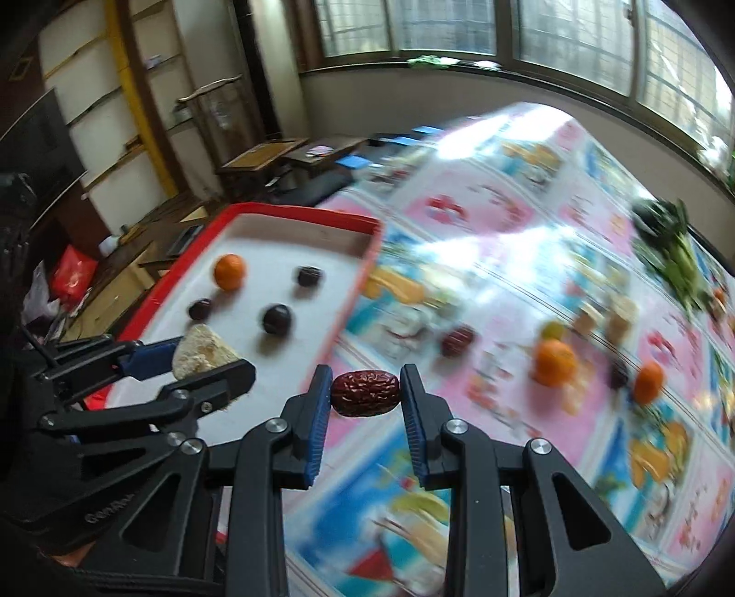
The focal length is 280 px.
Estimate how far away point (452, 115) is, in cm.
111.6
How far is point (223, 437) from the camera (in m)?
0.172
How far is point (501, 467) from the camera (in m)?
0.064
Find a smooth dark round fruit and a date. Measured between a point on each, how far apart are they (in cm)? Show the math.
Smooth dark round fruit: at (276, 320), depth ≈ 21.6 cm
Date: at (358, 392), depth ≈ 11.0 cm
Offset across the image ≈ 7.0 cm
Depth offset = 21.6 - 11.0 = 10.6 cm
Straight-line distance = sqrt(offset across the image^2 + depth offset^2) = sqrt(7.0^2 + 10.6^2) = 12.7 cm
